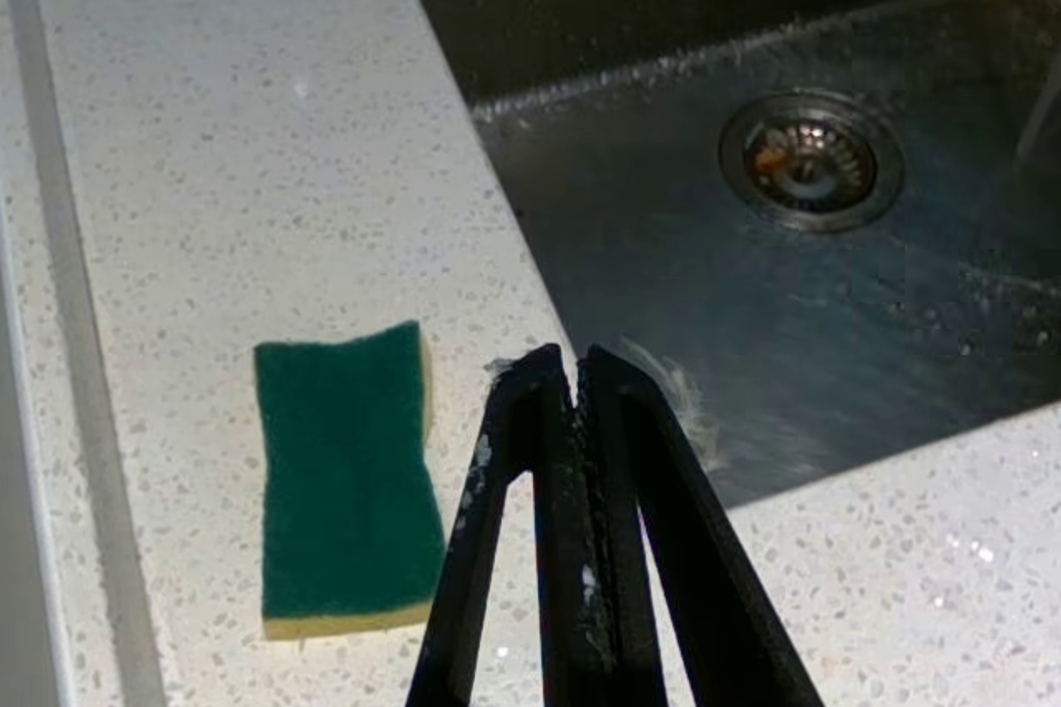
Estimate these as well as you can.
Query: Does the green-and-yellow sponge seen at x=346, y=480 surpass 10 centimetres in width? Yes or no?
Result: No
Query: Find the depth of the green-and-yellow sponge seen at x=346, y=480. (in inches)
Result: 13.4
